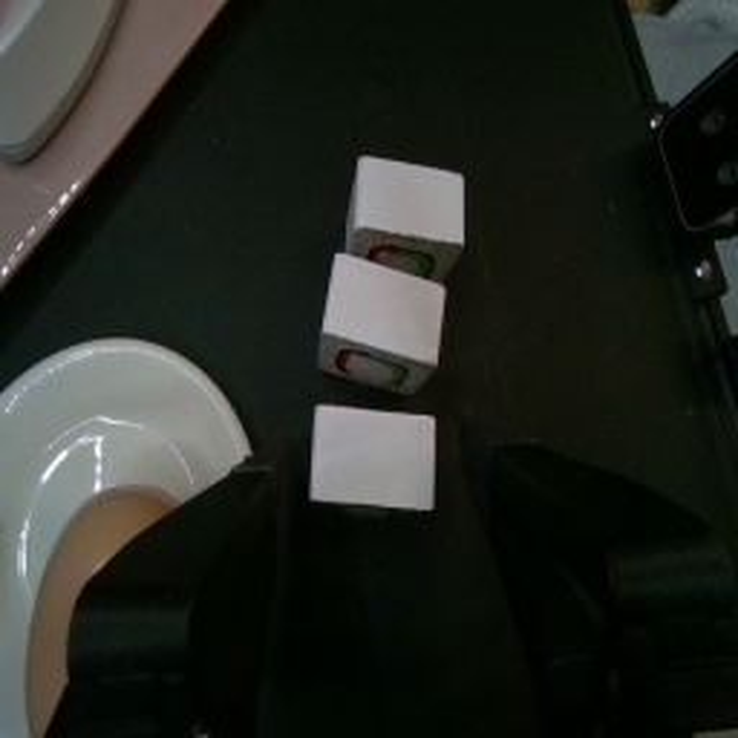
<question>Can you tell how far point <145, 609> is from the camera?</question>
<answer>7.0 cm.</answer>
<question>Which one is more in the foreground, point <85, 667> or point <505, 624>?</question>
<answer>Point <85, 667>.</answer>
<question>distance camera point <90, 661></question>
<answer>6.8 cm.</answer>
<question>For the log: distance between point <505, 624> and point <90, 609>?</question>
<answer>14.5 cm.</answer>
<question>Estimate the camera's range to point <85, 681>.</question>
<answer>6.8 cm.</answer>
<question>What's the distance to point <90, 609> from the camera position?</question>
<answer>7.0 cm.</answer>
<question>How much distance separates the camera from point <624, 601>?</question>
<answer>7.1 cm.</answer>
